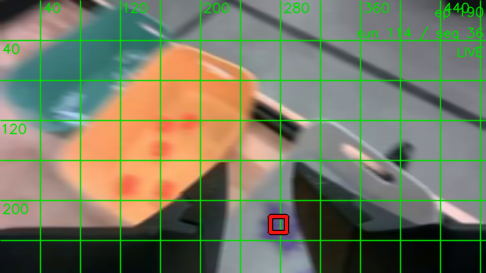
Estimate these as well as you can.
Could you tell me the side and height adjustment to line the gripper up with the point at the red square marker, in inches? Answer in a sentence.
1.2 inches right and 5.4 inches down should do it.
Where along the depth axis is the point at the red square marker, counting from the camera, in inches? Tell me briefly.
11.1 inches from the camera.
